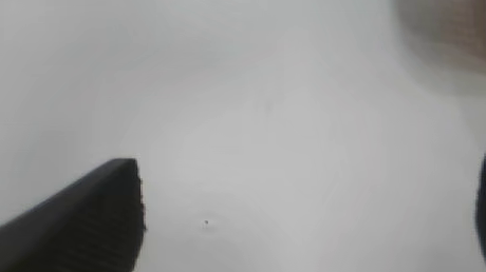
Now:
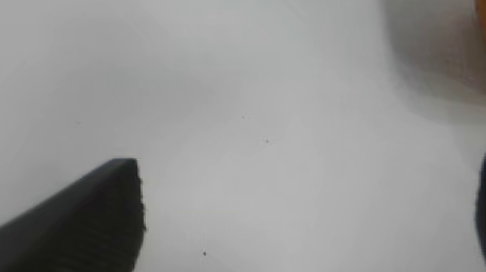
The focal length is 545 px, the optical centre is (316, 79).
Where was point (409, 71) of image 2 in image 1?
[415, 39]
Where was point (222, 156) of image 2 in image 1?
[221, 127]
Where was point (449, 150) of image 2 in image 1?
[454, 123]
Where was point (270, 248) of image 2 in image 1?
[270, 222]
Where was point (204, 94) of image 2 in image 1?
[202, 62]
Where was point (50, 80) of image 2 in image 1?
[43, 46]
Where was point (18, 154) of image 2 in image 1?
[12, 123]
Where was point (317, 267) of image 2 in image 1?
[317, 242]
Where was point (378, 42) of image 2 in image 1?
[383, 9]
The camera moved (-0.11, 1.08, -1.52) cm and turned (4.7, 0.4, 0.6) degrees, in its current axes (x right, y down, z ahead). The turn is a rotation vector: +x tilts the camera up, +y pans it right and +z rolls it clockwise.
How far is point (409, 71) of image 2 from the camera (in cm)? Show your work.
Same point in image 1: (415, 39)
Lens distortion: small
Without the rotation = (415, 39) rotated by (-4.7, -0.4, -0.6) degrees = (411, 83)
Shift in y = 83 - 71 = 12 px
Pixels from centre = 83 - 79 = 4 px
Depth = (focal length * move down - pixels from centre * move ahead) / shift = (545 * 1.08 - 4 * (-1.52)) / 12 = (588.6 - (-6.08)) / 12 = 594.68 / 12 = 49.6 cm
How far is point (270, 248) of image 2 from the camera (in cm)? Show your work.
Same point in image 1: (270, 222)
Lens distortion: small
Without the rotation = (270, 222) rotated by (-4.7, -0.4, -0.6) degrees = (267, 272)
Shift in y = 272 - 248 = 24 px
Pixels from centre = 272 - 79 = 193 px
Depth = (focal length * move down - pixels from centre * move ahead) / shift = (545 * 1.08 - 193 * (-1.52)) / 24 = (588.6 - (-293.36)) / 24 = 881.96 / 24 = 36.7 cm
